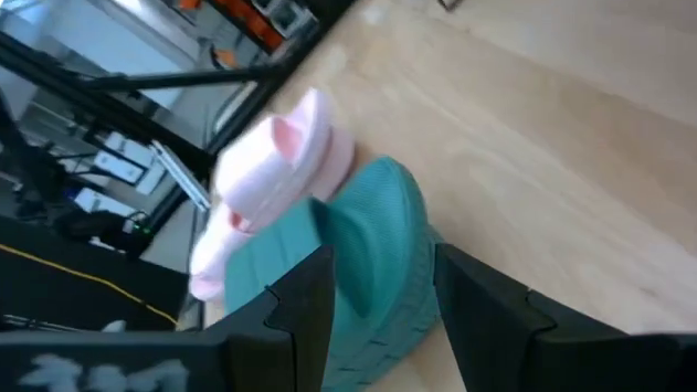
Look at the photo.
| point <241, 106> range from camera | 65.3 cm |
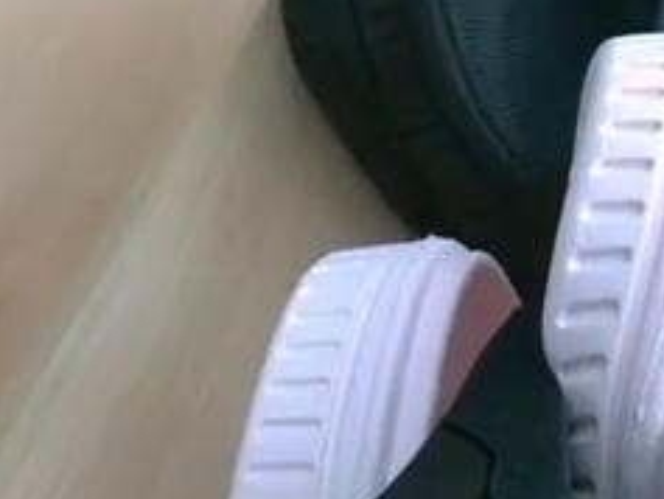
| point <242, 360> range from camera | 19.5 cm |
